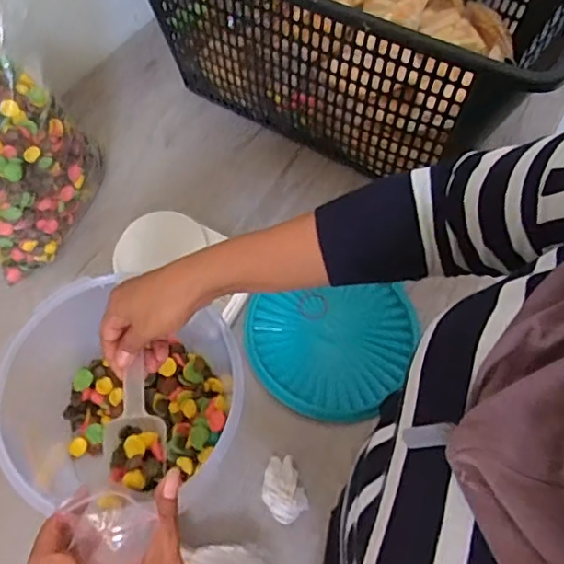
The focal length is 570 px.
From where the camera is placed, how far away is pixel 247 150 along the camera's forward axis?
836mm

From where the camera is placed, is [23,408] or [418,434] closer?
[418,434]

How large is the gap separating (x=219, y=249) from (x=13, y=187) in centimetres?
30.4

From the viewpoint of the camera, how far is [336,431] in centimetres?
68.1

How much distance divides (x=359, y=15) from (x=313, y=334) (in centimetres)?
37.7

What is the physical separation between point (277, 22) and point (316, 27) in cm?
5.4

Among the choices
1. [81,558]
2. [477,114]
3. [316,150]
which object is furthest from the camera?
[316,150]

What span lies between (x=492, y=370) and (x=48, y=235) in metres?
0.578

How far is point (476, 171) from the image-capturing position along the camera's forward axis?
42.5cm

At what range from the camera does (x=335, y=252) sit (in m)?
0.490

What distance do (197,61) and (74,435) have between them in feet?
1.676

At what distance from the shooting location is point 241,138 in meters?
0.855

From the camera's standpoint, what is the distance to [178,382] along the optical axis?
0.639 m

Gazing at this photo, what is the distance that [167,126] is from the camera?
0.855 m

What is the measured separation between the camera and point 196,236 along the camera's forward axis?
0.743 meters

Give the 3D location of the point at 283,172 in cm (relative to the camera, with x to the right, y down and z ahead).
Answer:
(0.1, -16.1, 81.1)

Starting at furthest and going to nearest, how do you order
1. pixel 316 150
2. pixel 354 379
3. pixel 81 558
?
1. pixel 316 150
2. pixel 354 379
3. pixel 81 558

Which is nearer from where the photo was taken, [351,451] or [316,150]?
[351,451]

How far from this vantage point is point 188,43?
0.749 m

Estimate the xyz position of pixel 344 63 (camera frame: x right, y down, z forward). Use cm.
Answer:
(7.0, -24.9, 62.5)

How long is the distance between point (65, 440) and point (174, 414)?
0.130 meters

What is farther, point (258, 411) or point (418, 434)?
point (258, 411)

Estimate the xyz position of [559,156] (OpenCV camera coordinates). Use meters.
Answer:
(0.165, -0.077, 0.348)
